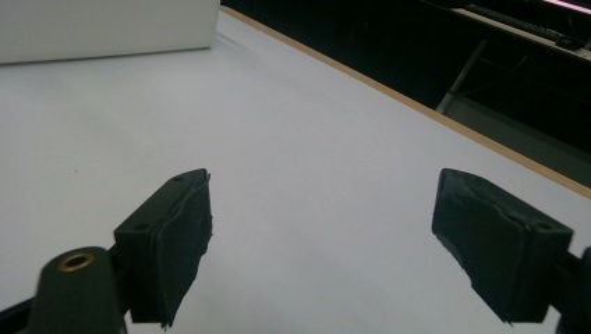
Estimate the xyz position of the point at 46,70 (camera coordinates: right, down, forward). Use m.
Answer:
(-0.224, -0.087, 0.272)

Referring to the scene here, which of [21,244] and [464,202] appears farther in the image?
[21,244]

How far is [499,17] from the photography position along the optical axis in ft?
3.967

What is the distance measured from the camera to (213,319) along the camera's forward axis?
0.147 meters

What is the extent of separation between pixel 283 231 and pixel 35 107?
21.3cm

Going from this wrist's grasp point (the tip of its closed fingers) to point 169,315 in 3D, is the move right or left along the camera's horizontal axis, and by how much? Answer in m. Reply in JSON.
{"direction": "left", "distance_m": 0.036}

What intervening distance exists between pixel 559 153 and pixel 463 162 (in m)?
1.495

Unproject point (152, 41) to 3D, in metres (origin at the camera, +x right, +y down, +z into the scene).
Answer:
(-0.161, -0.142, 0.340)

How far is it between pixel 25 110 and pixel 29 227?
0.385 feet

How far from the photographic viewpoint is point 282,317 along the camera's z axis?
0.156m

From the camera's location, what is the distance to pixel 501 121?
60.07 inches

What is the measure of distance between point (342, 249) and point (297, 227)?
0.033 m

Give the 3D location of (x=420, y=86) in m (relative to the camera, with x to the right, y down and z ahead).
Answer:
(0.732, -0.467, 1.763)

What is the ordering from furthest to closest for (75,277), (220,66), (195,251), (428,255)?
(220,66) > (428,255) > (195,251) > (75,277)

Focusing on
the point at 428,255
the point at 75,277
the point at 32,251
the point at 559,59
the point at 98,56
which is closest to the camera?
the point at 75,277

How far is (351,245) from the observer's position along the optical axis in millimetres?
206

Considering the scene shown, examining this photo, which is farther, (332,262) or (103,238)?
(332,262)

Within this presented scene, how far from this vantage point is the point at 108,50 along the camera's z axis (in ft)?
1.019

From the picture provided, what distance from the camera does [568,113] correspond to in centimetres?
148.5

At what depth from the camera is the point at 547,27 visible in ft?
4.225

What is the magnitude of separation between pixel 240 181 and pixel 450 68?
1.671 meters

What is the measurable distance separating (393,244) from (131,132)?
0.710 ft

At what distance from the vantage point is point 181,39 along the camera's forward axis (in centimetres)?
36.7

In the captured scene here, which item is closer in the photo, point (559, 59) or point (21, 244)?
point (21, 244)

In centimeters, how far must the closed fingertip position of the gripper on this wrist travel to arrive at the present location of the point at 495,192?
5.5

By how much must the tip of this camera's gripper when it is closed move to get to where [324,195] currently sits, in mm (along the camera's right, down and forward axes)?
(14, 16, 126)

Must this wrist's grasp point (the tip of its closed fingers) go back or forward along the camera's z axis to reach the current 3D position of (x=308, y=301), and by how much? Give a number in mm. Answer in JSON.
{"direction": "forward", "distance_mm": 55}
